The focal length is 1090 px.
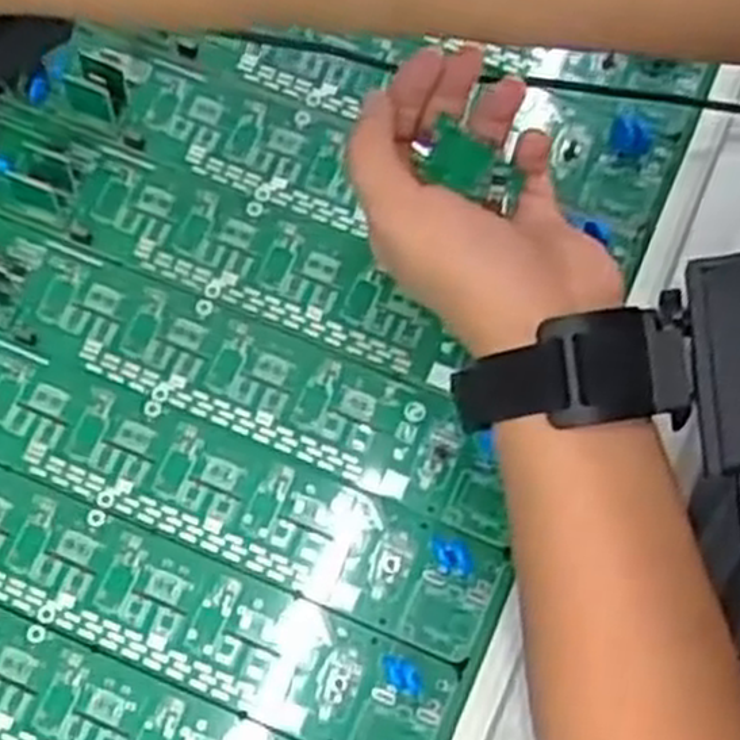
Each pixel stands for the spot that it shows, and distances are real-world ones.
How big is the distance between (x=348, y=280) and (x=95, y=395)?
112mm

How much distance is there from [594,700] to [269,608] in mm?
123

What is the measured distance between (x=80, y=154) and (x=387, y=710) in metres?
0.26

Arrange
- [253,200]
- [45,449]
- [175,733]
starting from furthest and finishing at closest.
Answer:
1. [253,200]
2. [45,449]
3. [175,733]

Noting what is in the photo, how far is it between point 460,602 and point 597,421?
0.10m

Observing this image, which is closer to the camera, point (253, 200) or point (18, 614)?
point (18, 614)

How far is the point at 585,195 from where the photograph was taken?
1.556ft

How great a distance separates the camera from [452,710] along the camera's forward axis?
15.15 inches

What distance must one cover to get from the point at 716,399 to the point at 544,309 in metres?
0.07

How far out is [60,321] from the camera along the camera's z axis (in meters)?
0.44

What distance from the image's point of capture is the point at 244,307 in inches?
17.42

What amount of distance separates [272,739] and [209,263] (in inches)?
7.56

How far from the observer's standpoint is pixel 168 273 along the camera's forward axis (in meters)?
0.45

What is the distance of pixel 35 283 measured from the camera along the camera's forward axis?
44.2 centimetres

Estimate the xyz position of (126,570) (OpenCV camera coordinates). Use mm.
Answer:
(-91, 75, 396)

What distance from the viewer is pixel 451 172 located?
1.344 feet

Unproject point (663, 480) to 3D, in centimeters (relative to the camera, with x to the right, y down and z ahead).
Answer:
(9.2, 3.6, 34.7)

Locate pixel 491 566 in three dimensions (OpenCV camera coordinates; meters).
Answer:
(0.046, 0.074, 0.405)

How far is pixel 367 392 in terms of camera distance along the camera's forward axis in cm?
43.2

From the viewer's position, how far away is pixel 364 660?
388 mm

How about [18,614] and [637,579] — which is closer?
[637,579]

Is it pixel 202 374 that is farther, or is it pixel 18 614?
pixel 202 374

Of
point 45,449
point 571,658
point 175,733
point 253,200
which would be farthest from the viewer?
point 253,200
